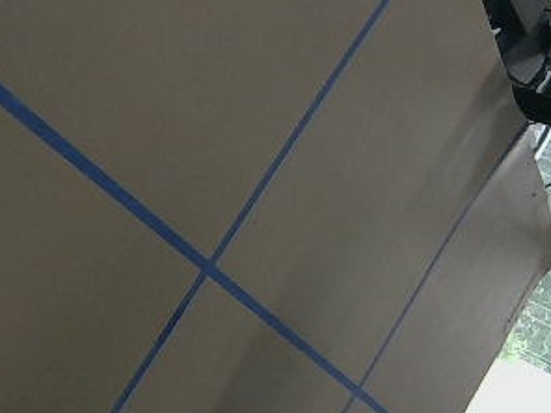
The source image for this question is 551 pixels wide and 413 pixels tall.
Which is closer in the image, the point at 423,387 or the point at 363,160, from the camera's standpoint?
the point at 363,160

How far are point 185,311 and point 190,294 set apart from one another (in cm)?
1.6

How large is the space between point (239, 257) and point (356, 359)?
0.322 m

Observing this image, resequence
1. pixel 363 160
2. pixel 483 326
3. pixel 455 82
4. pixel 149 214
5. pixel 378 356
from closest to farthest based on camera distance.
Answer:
pixel 149 214, pixel 363 160, pixel 455 82, pixel 378 356, pixel 483 326

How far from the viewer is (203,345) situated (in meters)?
0.771

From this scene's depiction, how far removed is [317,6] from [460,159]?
390 mm

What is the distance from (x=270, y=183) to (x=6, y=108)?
297 mm

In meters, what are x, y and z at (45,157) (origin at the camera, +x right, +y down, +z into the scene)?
(-0.148, -0.031, 0.544)

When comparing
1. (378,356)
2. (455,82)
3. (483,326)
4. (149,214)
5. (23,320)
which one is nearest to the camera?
(23,320)

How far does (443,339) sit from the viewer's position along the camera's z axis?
1.215 meters

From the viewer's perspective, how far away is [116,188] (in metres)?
0.607

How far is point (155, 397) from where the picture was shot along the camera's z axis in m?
0.747

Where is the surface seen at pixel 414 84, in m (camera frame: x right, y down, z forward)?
(0.138, -0.123, 0.881)

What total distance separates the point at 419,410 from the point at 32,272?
0.802 m

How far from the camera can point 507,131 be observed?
1109mm

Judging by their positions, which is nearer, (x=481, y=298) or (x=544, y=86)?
(x=481, y=298)

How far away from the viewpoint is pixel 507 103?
3.531 ft

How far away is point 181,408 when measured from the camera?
2.574ft

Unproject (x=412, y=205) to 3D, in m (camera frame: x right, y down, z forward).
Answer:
(0.150, -0.002, 0.984)

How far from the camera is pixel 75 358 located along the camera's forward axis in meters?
0.644

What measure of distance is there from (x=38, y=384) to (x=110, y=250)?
0.110 meters

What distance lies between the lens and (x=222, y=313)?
775 mm

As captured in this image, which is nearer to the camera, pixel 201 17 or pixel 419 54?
pixel 201 17
